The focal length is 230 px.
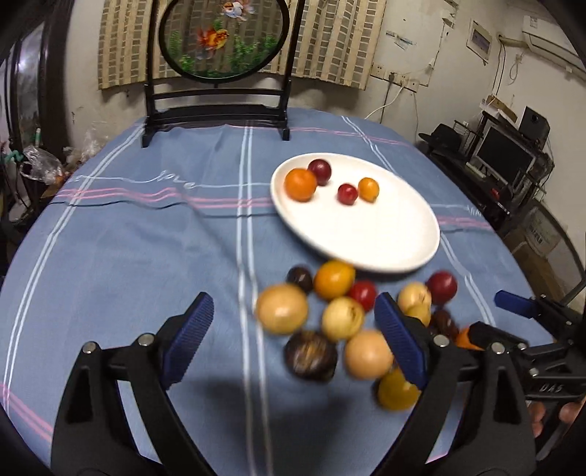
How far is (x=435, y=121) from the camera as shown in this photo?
114.9 cm

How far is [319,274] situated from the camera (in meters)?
0.207

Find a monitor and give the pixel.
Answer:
[505, 157]

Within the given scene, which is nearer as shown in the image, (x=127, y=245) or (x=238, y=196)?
(x=127, y=245)

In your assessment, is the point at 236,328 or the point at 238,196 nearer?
the point at 236,328

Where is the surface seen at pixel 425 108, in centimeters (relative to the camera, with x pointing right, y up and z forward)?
(85.4, 79.6, 110.1)

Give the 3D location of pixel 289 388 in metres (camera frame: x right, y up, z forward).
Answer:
(-0.003, -0.125, 0.148)

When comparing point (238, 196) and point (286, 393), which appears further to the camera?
point (238, 196)

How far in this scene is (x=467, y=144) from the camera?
1164 mm

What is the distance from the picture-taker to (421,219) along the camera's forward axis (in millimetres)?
316

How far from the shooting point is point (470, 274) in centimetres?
26.2

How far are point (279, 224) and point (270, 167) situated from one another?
0.144 metres

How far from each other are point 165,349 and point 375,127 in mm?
785

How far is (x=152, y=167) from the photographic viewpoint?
337 millimetres

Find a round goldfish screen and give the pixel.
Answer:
(220, 40)

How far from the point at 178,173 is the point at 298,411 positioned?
362 mm

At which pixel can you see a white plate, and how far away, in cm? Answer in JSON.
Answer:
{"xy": [366, 242], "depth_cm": 28.0}

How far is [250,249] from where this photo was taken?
0.251 m

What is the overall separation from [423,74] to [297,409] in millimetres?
1573

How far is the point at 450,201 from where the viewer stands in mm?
400
